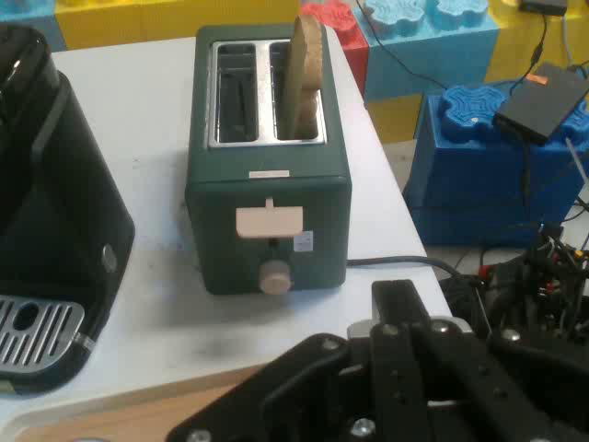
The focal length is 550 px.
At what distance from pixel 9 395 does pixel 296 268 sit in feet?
0.859

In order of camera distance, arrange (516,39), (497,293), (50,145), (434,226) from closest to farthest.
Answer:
(50,145), (497,293), (434,226), (516,39)

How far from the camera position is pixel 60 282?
50.8 centimetres

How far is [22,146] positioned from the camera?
37.5 centimetres

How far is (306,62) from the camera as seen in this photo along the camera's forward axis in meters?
0.430

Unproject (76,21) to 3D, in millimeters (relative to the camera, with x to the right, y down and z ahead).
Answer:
(-390, -356, 1005)

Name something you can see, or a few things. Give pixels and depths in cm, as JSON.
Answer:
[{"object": "green toaster", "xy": [268, 156], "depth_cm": 43.0}]

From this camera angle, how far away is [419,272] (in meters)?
0.546

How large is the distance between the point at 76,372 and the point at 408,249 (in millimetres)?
330

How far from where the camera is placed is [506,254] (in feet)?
4.063

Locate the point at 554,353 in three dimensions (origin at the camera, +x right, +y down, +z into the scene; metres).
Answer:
(0.059, 0.030, 0.128)

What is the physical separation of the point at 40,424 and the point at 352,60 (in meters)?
1.003

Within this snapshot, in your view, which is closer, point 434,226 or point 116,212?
point 116,212

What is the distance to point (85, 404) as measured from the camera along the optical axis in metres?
0.446

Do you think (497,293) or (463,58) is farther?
(463,58)

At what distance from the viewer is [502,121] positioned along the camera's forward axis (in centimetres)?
97.5

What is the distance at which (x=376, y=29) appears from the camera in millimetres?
1239

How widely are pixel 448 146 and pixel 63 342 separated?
763mm
